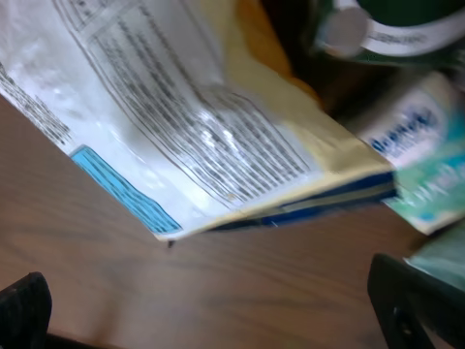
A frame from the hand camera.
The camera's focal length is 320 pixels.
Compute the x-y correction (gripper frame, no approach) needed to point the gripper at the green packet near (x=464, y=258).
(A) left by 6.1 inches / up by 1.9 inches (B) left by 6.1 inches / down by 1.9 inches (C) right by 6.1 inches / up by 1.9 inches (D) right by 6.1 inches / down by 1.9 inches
(D)
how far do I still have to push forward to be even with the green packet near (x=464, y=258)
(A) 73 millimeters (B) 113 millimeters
(A)
